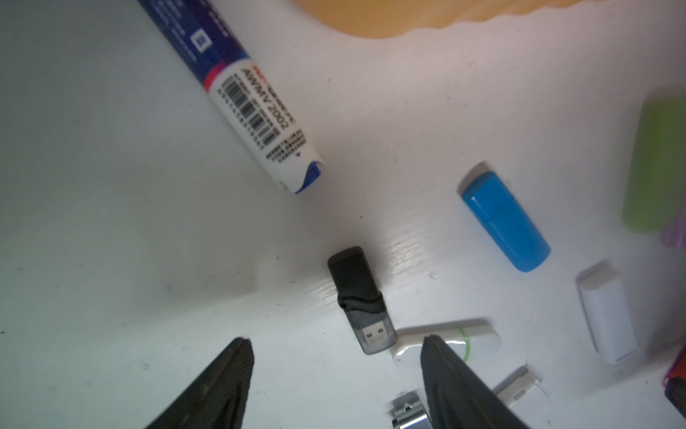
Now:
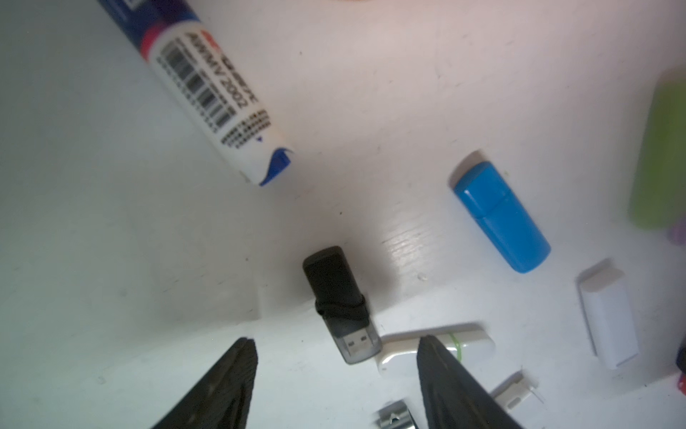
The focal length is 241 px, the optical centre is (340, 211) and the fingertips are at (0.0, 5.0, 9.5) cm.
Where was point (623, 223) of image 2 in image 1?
[618, 227]
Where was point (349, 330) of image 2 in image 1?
[368, 323]
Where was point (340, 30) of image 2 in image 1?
[364, 61]
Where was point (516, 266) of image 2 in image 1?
[519, 266]
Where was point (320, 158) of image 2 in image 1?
[344, 169]
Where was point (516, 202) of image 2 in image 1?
[518, 208]
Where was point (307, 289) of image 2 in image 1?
[330, 285]
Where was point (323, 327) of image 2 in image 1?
[345, 319]
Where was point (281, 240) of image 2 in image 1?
[308, 241]
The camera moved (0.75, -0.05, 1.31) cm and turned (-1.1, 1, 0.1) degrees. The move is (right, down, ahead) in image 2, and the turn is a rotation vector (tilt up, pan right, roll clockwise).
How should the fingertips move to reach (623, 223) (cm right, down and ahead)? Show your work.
Same point in image 1: (618, 227)
Lens distortion: small
Corrected for the turn = (618, 227) rotated by (1.1, -1, -0.1) degrees = (608, 222)
Disparity in x = 608 - 623 = -15 px
Pixels from centre = 608 - 340 = 268 px
Depth = (focal length · move right - pixels from centre · move ahead) / disparity = (241 · 0.75 - 268 · 1.31) / (-15) = (180.75 - 351.08) / (-15) = -170.33 / (-15) = 11.4 cm
Right of the camera = (x - centre x) · depth / focal length = (623 - 340) · 11.4 / 241 = 13.4 cm
Down from the camera = (y - centre y) · depth / focal length = (223 - 211) · 11.4 / 241 = 0.6 cm
Offset = (right, down, depth) - fingertips = (13.4, 0.6, 11.4) - (0.0, 5.0, 9.5) = (13.4, -4.4, 1.9) cm
Between the fingers? no
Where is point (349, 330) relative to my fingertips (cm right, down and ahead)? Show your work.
Same point in image 1: (368, 323)
Lens distortion: small
Corrected for the turn = (368, 323) rotated by (1.1, -1, -0.1) degrees = (364, 317)
Disparity in x = 364 - 349 = 15 px
Pixels from centre = 364 - 340 = 24 px
Depth = (focal length · move right - pixels from centre · move ahead) / disparity = (241 · 0.75 - 24 · 1.31) / 15 = (180.75 - 31.44) / 15 = 149.31 / 15 = 10.0 cm
Right of the camera ≈ 0.4 cm
Down from the camera ≈ 4.6 cm
Offset = (right, down, depth) - fingertips = (0.4, 4.6, 10.0) - (0.0, 5.0, 9.5) = (0.4, -0.4, 0.5) cm
Between the fingers? maybe
